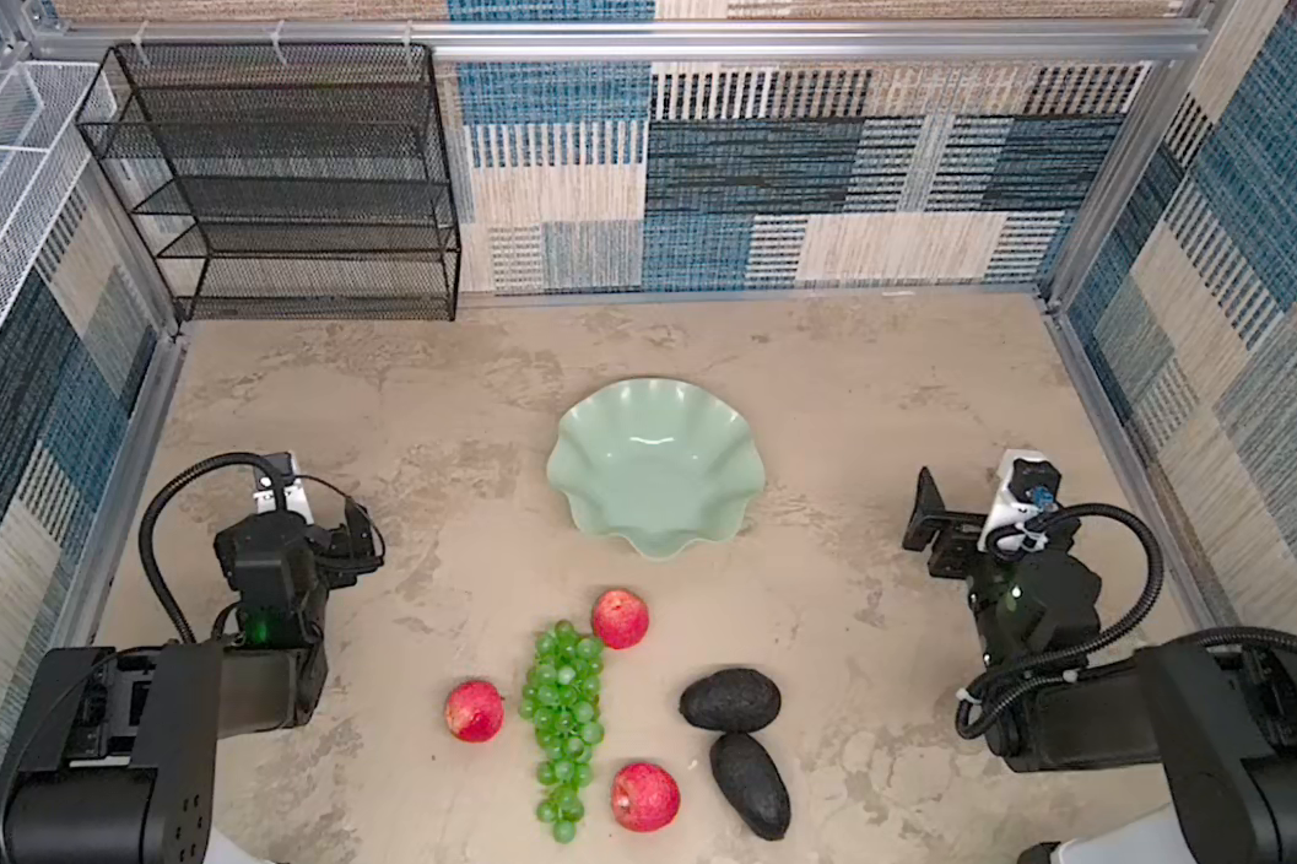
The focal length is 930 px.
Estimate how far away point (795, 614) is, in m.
0.951
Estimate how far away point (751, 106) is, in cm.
106.5
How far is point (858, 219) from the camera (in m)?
1.192
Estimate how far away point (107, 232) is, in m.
1.128
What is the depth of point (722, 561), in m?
0.988
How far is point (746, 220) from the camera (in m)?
1.193
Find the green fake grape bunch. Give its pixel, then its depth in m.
(563, 695), 0.851 m
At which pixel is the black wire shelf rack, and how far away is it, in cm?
(265, 182), 112.9 cm
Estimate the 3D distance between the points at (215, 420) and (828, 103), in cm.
81.6
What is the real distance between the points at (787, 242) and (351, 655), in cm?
73.8
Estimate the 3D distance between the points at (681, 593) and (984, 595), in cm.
28.9
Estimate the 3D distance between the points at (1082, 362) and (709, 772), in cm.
76.9
